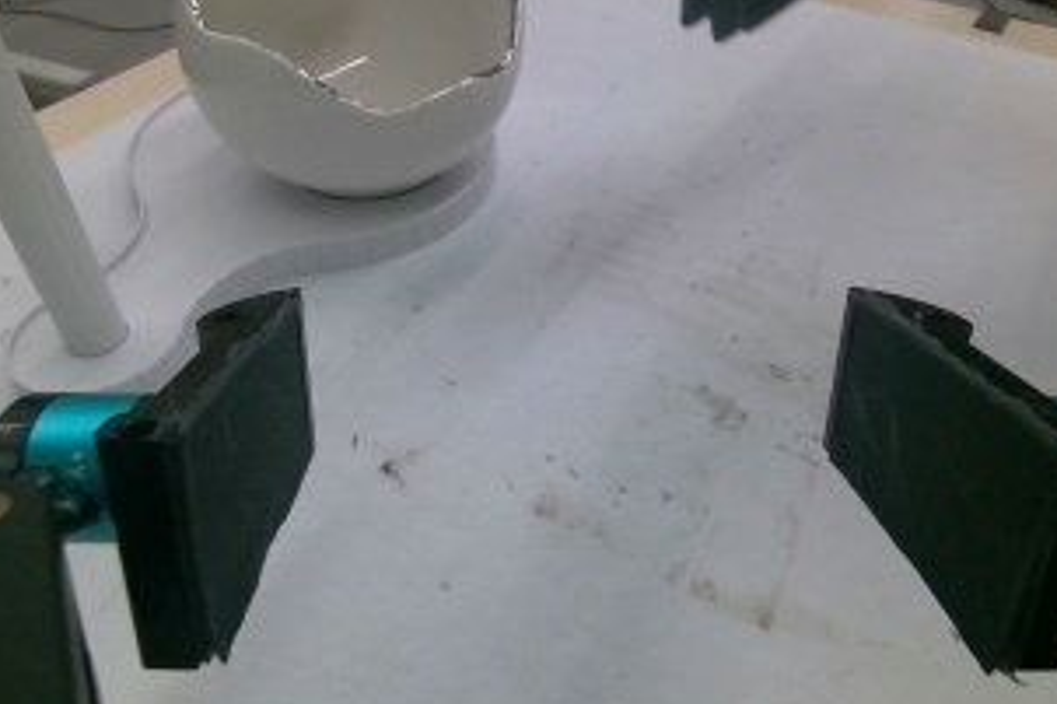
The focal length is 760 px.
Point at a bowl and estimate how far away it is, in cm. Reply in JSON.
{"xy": [358, 57], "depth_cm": 35.2}
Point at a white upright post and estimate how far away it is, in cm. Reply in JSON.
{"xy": [8, 173], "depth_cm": 20.8}
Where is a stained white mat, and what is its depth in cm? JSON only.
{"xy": [673, 344], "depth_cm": 28.8}
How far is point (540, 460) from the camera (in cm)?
24.7
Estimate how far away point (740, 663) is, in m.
0.203
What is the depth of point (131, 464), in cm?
6.9
